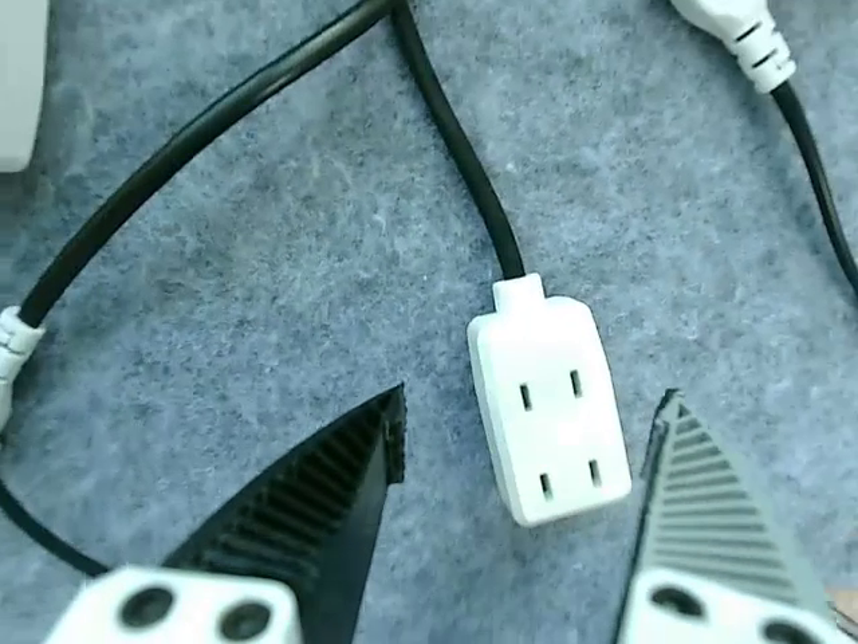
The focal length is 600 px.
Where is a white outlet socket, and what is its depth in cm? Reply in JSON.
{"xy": [550, 417], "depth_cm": 14.4}
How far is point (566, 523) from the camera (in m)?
0.170
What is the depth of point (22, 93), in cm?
12.4
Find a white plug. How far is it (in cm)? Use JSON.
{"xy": [731, 27], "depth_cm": 14.3}
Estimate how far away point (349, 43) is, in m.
0.131
